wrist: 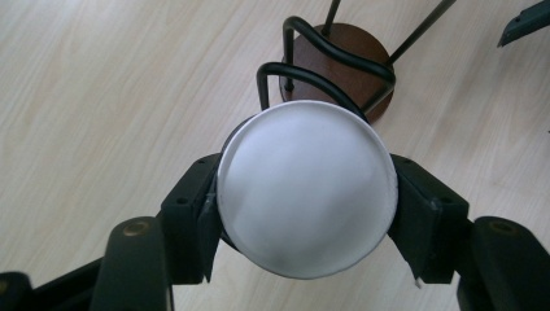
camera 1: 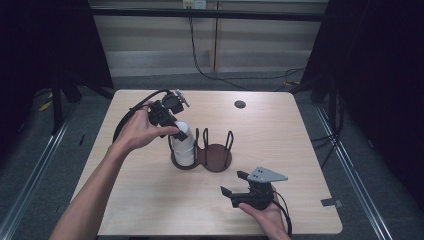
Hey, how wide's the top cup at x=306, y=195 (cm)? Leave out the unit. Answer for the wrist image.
5.4
